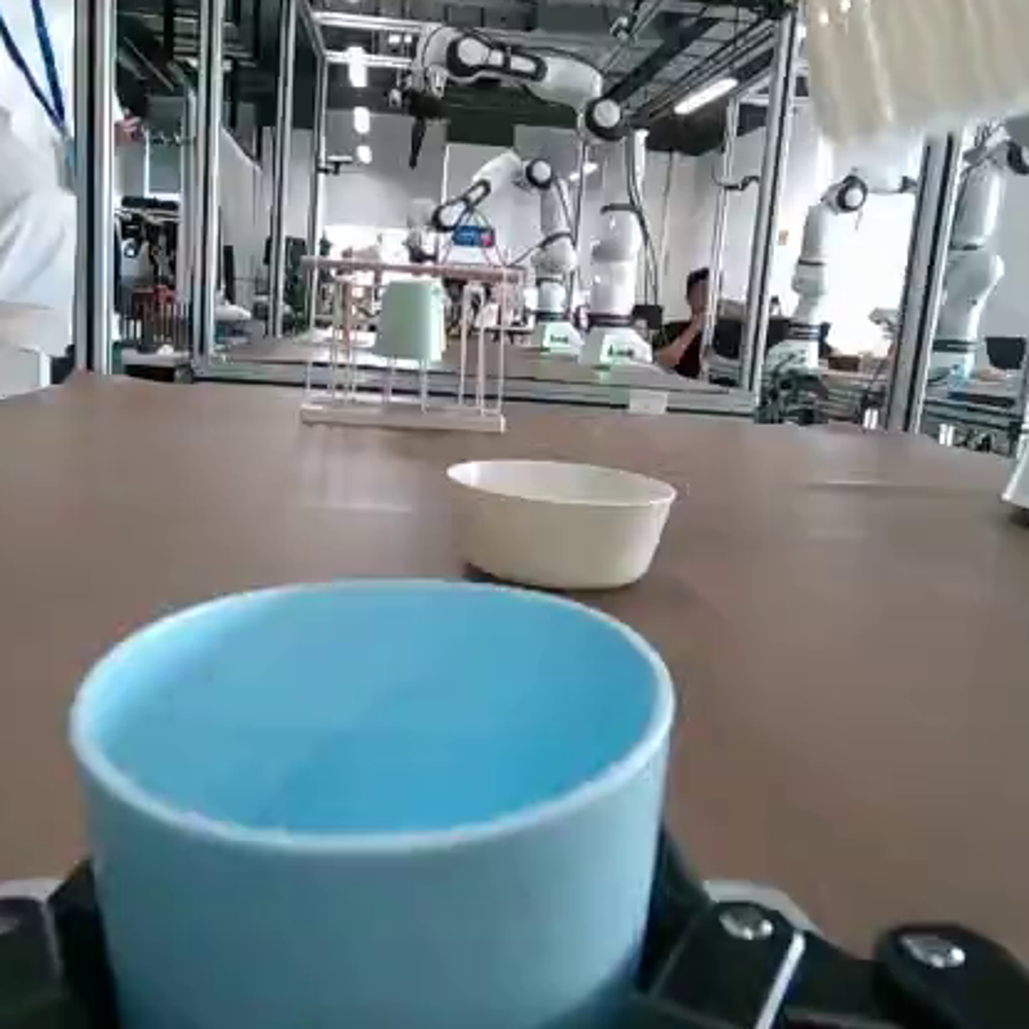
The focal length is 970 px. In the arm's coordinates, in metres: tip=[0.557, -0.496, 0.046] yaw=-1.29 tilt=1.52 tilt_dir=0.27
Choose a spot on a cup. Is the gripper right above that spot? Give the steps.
Cup: pixel (378, 807)
Spot straight below the gripper: (404, 809)
Offset right in the image ~ -0.004 m
Offset up in the image ~ -0.006 m
Image right, in the arm's axes = (cos(yaw), sin(yaw)) = (cos(-1.29), sin(-1.29)) = (0.277, -0.961)
Image up, in the arm's axes = (-sin(yaw), cos(yaw)) = (0.961, 0.277)
Move = offset right * image right + offset up * image up = -0.004 * (0.277, -0.961) + (-0.006) * (0.961, 0.277) = (-0.007, 0.002) m
Goal = tip + move = (0.557, -0.496) + (-0.007, 0.002) = (0.550, -0.494) m
Length of the move = sqrt((-0.007)**2 + 0.002**2) = 0.007 m
Lined up (within 0.02 m)? 0.007 < 0.02, so yes
